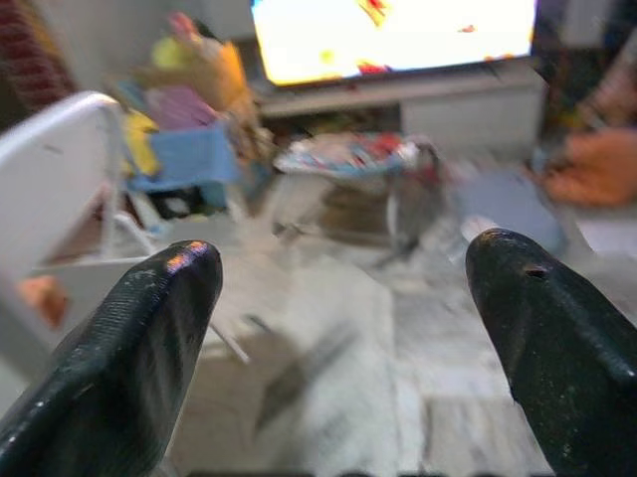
Prompt: Report the depth value at point (375, 393). No need to be exact.
Response: 94 centimetres

Prompt: Of point (513, 454) and point (134, 319), which sits deeper in the scene?
Response: point (513, 454)

Prompt: Tell me the distance from the viewpoint to point (531, 317). No need to be exact.
Response: 7 centimetres

